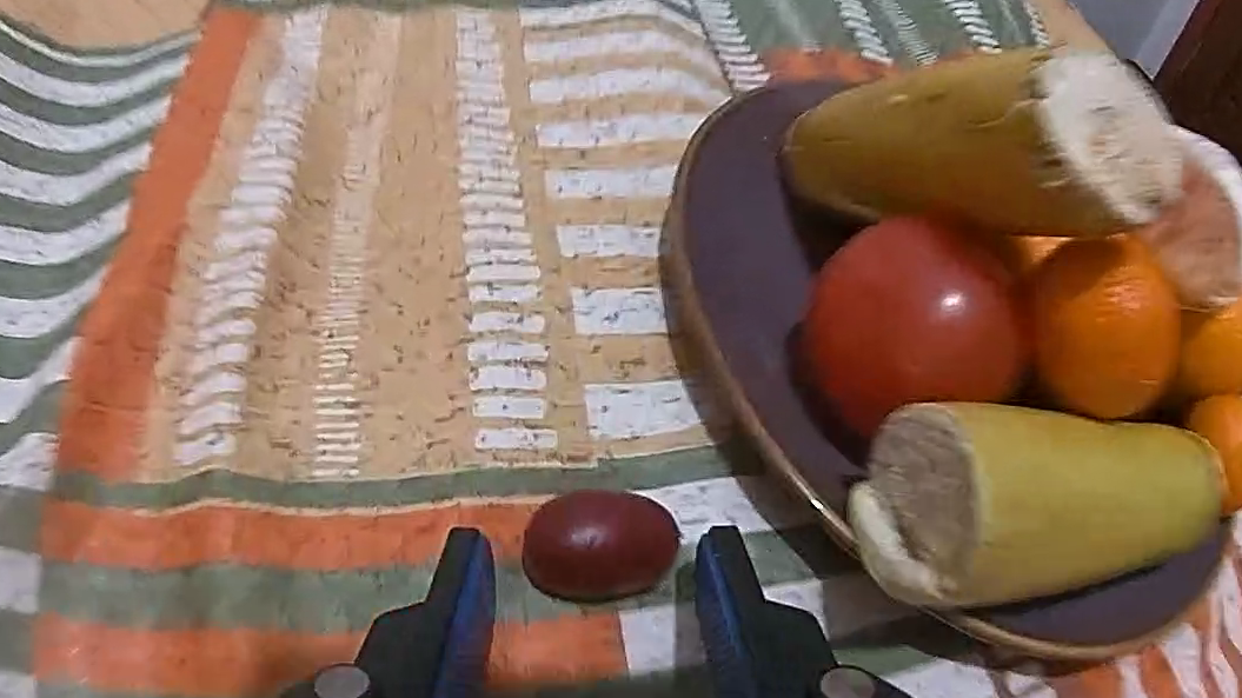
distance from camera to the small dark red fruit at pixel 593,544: 12.0 cm
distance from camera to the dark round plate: 16.5 cm
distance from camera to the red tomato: 12.5 cm
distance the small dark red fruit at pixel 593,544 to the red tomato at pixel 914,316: 7.1 cm
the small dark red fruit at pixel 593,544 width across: 1.9 cm
